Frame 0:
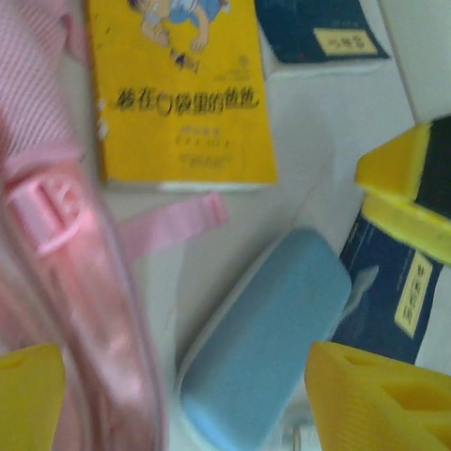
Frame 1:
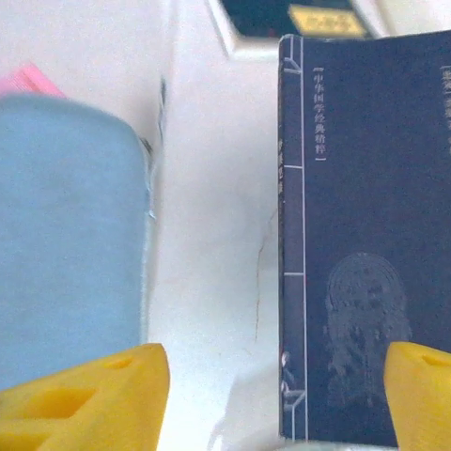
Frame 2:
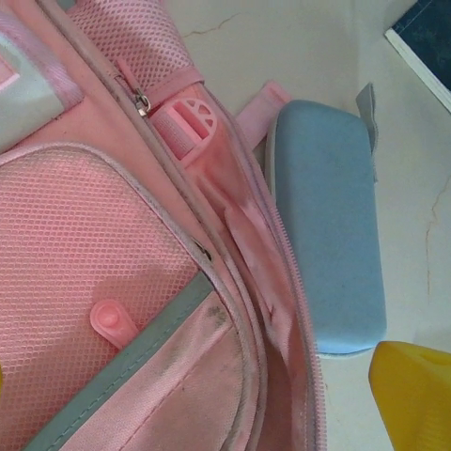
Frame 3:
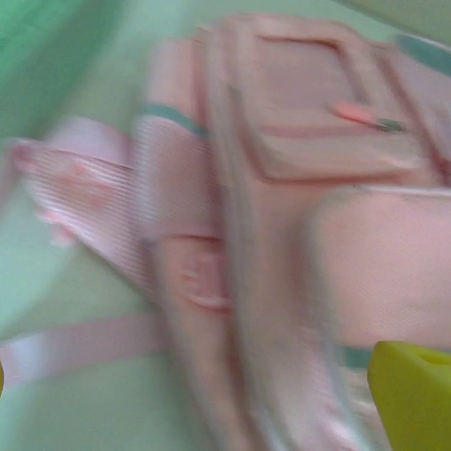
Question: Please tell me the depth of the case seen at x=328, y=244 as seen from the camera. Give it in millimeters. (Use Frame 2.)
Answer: 232

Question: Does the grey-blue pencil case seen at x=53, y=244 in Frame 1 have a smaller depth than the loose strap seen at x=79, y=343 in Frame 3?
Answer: yes

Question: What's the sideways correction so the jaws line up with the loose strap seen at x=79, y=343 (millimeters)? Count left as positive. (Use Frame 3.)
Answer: 63

